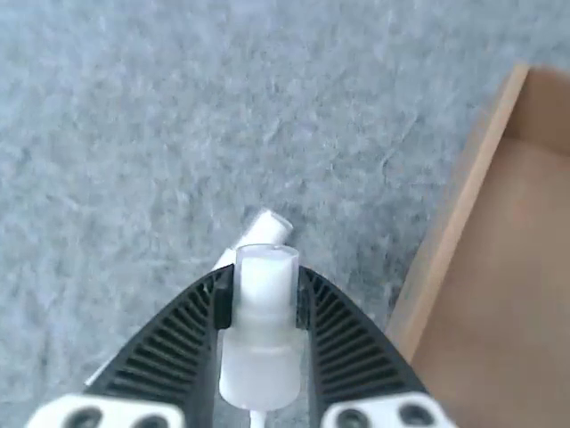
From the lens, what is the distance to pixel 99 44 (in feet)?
0.865

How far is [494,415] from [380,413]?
0.155m

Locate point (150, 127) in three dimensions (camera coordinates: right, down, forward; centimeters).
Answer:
(-8.5, -5.2, 24.1)

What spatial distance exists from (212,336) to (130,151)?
0.169 m

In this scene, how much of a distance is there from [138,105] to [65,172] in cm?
5.8

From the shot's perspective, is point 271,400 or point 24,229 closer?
point 271,400

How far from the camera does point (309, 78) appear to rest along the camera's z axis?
9.57 inches

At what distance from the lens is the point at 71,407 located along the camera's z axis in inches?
2.90

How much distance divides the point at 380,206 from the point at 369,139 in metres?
0.040

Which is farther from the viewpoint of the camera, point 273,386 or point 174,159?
point 174,159

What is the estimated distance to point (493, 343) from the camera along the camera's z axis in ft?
0.672

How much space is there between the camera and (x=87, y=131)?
24.5 centimetres

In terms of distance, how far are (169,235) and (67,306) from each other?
0.207ft

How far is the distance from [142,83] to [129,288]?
0.127m

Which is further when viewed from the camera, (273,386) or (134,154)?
(134,154)

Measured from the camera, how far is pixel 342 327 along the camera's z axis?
103mm

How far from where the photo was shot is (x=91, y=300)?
0.694 ft

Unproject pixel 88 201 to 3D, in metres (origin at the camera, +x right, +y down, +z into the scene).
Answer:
(-0.117, -0.008, 0.231)

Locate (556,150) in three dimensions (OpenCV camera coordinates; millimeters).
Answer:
(147, -36, 224)

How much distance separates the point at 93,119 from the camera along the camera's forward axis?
0.247m

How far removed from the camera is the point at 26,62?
10.44 inches
